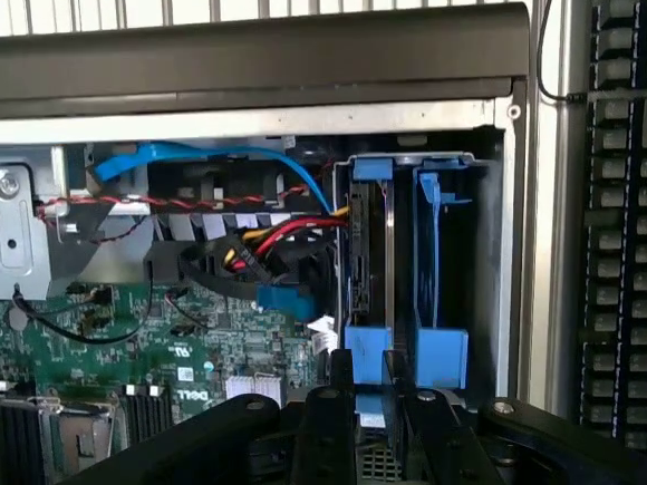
The estimated depth of point 455,27 from the camera is 16 cm.
Of point 570,96 and point 182,296, the one farther from the camera is point 182,296.
The range from the camera to point 364,265 is 20 cm.
By my estimate, point 571,211 is 32 cm from the camera.
In camera coordinates, point 88,359 has a depth of 38 cm.
Relative to the camera, point 220,9 sits at a depth of 35 cm.
